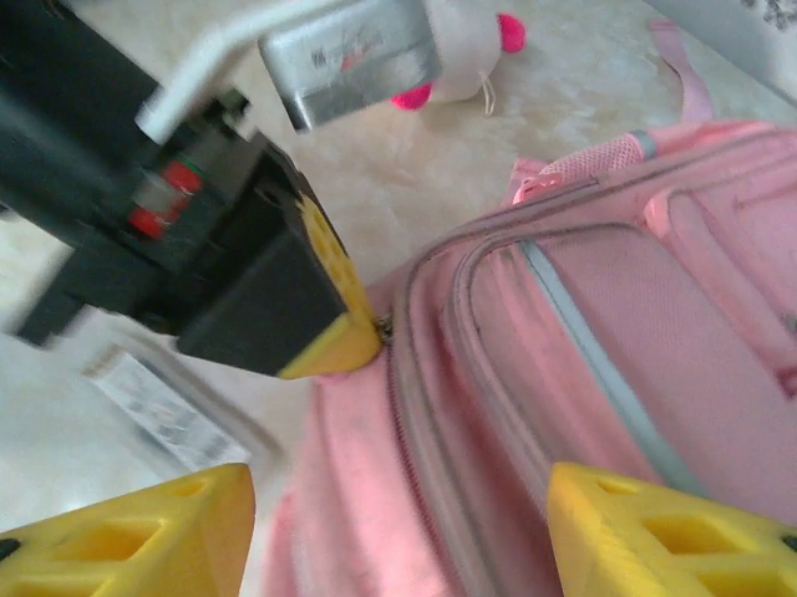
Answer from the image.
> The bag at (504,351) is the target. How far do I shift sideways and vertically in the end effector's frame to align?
39 mm right, 23 mm down
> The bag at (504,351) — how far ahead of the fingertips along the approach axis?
Around 88 mm
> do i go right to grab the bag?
Yes
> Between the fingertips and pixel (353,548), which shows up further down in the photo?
Pixel (353,548)
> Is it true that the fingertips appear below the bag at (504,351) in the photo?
Yes
